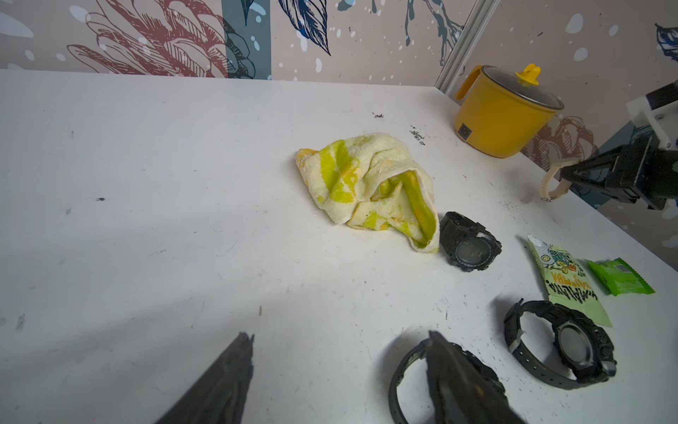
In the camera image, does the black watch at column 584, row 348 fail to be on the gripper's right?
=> No.
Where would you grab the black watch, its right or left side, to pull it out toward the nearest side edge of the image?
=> Right.
